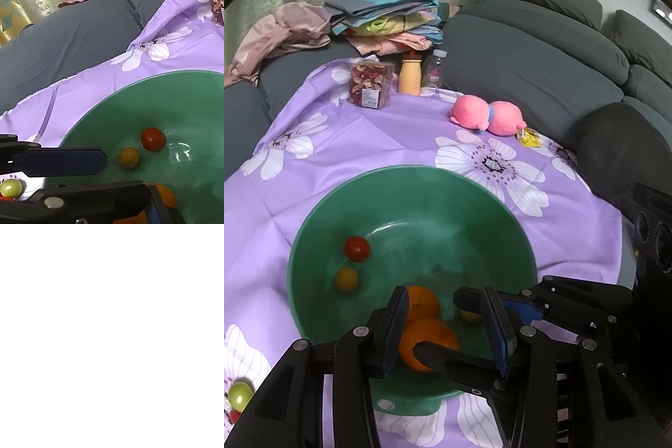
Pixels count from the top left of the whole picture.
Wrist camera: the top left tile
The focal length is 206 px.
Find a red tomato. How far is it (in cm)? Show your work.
Position in the image: (152, 139)
Opposite edges: (143, 130), (161, 148)
Size in the image = sqrt((161 - 143)^2 + (148 - 130)^2) = 25 px
True size: about 3.1 cm
Depth = focal length * true size / size in the image = 206 * 3.1 / 25 = 25.5 cm
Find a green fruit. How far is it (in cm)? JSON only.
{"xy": [11, 188], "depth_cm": 29.3}
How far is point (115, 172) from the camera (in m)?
0.242
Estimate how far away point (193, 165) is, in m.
0.203
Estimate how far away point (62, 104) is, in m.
0.456
